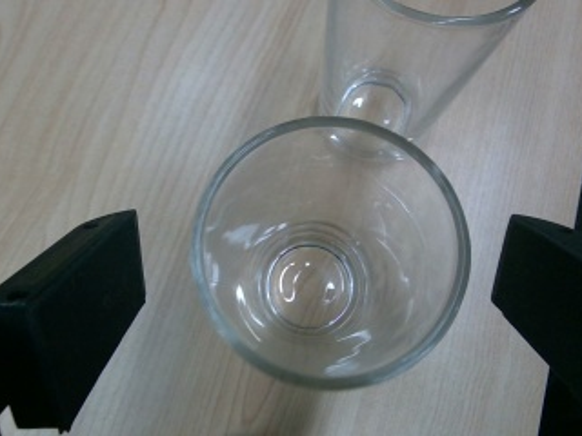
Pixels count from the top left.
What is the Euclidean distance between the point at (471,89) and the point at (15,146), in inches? 10.1 inches
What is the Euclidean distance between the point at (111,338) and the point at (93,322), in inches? 0.3 inches
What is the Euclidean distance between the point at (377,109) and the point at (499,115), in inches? 3.8 inches
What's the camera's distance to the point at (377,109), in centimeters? 16.2 centimeters
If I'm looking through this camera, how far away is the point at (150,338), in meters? 0.190 meters
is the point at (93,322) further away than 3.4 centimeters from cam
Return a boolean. true
